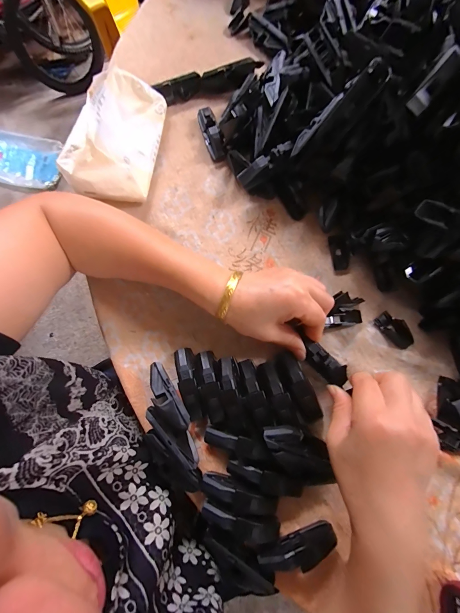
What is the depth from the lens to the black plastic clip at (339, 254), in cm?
31.0
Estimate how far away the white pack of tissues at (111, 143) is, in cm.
33.1
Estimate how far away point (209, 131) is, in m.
0.338
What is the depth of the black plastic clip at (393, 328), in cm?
28.7
